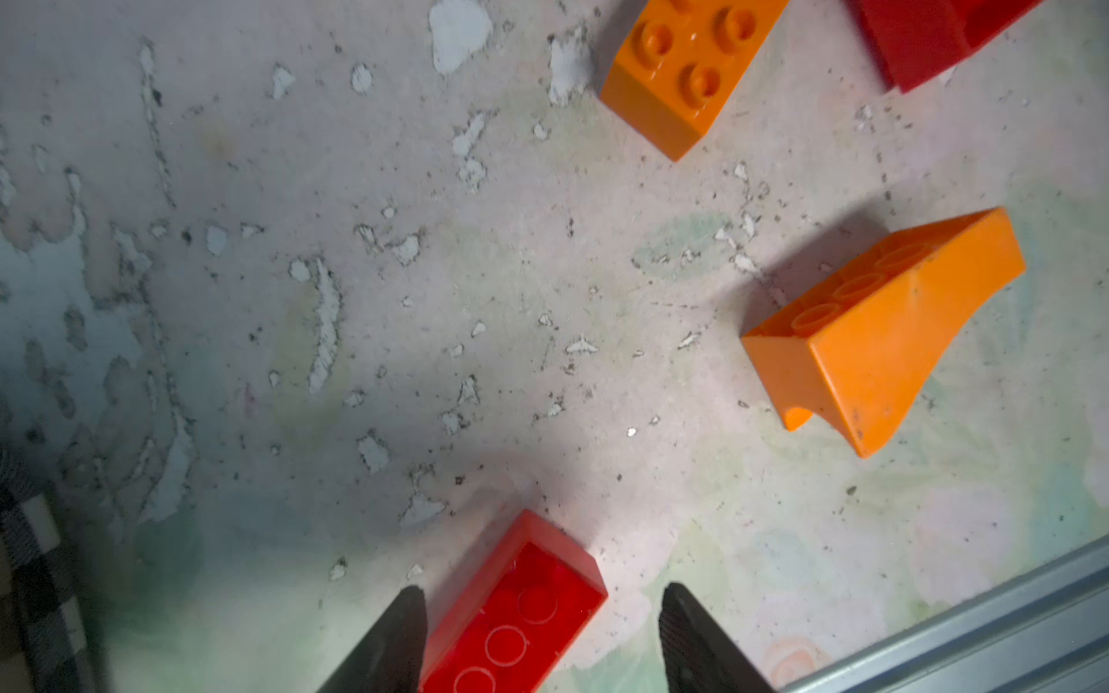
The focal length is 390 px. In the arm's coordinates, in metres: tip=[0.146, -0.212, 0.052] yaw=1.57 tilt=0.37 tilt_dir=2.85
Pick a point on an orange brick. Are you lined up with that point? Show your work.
Orange brick: at (691, 47)
Spot straight below the gripper: (535, 551)
Error right in the picture ~ 0.044 m
Error up in the picture ~ 0.130 m
Picture right, in the arm's axes = (cos(yaw), sin(yaw)) = (cos(1.57), sin(1.57)) = (0.001, 1.000)
Picture up, in the arm's axes = (-sin(yaw), cos(yaw)) = (-1.000, 0.001)
Move = error right * picture right + error up * picture up = 0.044 * (0.001, 1.000) + 0.130 * (-1.000, 0.001) = (-0.130, 0.044) m
Target = tip + move = (0.146, -0.212) + (-0.130, 0.044) = (0.016, -0.168) m
Distance to move = sqrt((-0.130)**2 + 0.044**2) = 0.137 m
Lined up (within 0.02 m)? 0.137 >= 0.02, so no
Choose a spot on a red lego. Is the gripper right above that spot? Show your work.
Red lego: at (517, 617)
Spot straight below the gripper: (535, 551)
Error right in the picture ~ -0.006 m
Error up in the picture ~ -0.017 m
Picture right, in the arm's axes = (cos(yaw), sin(yaw)) = (cos(1.57), sin(1.57)) = (0.001, 1.000)
Picture up, in the arm's axes = (-sin(yaw), cos(yaw)) = (-1.000, 0.001)
Move = error right * picture right + error up * picture up = -0.006 * (0.001, 1.000) + (-0.017) * (-1.000, 0.001) = (0.017, -0.006) m
Target = tip + move = (0.146, -0.212) + (0.017, -0.006) = (0.163, -0.218) m
Distance to move = sqrt(0.017**2 + (-0.006)**2) = 0.018 m
Lined up (within 0.02 m)? 0.018 < 0.02, so yes
